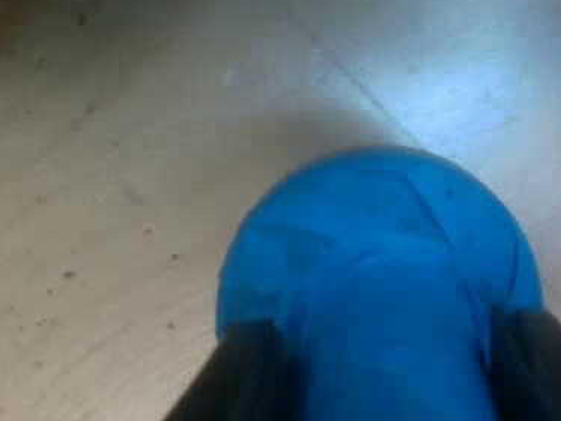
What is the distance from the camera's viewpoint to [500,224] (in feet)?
0.435

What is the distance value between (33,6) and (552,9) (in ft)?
0.357

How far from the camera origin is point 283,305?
12.6cm

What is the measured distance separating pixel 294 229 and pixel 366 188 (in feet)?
0.040

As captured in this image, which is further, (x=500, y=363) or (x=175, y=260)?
(x=175, y=260)

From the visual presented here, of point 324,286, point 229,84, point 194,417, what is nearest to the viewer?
point 194,417

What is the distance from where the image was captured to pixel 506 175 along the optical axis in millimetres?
198

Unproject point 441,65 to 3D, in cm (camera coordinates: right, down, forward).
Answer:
(3.5, -3.1, 19.4)

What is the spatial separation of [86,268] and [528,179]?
98 millimetres

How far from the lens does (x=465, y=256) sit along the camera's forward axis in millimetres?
128

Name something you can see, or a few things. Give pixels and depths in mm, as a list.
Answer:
- blue tamper (375, 233): 126 mm
- table (81, 247): 200 mm

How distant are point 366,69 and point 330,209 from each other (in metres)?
0.070

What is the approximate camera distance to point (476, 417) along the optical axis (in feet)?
0.304

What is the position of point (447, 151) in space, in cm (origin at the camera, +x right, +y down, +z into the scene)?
(3.6, -1.3, 19.7)

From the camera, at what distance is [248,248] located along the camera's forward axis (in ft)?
0.448

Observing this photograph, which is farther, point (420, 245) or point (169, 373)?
point (169, 373)

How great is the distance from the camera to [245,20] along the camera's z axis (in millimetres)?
192

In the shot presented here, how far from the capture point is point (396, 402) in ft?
0.300
